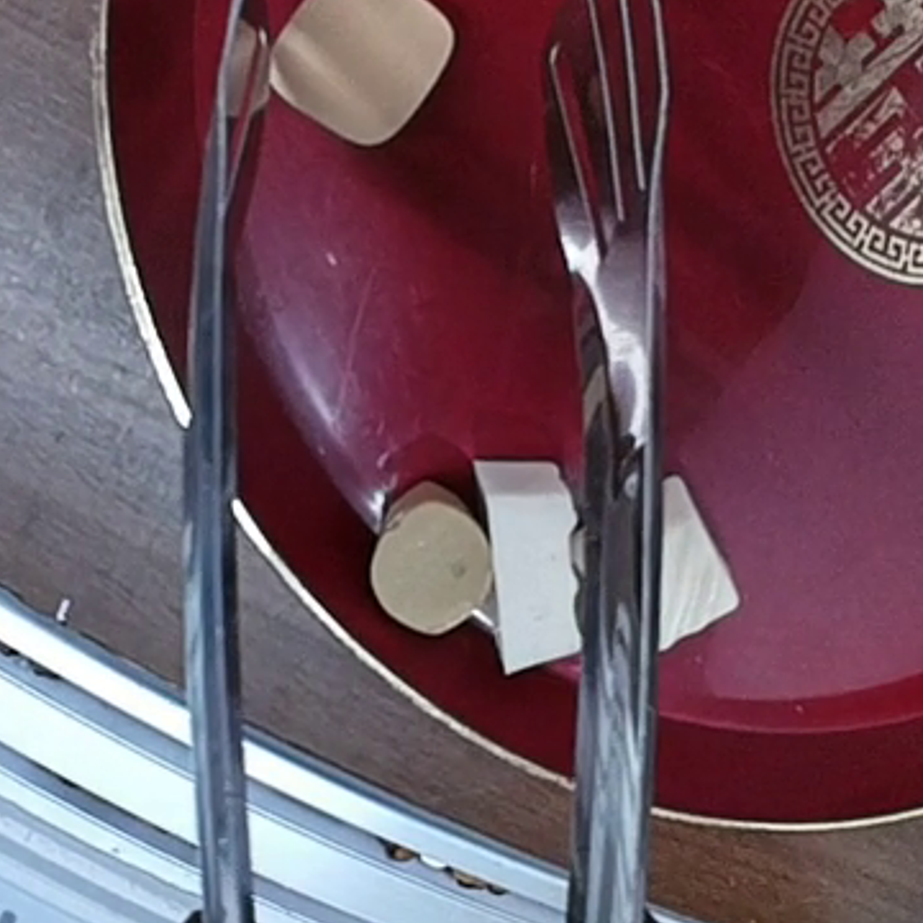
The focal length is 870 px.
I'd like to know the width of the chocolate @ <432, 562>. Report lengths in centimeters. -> 2.4 centimeters
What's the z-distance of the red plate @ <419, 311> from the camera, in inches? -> 6.2 inches
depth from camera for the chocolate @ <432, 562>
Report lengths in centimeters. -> 15.6 centimeters
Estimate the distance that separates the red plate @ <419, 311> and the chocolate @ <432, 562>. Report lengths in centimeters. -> 4.6 centimeters
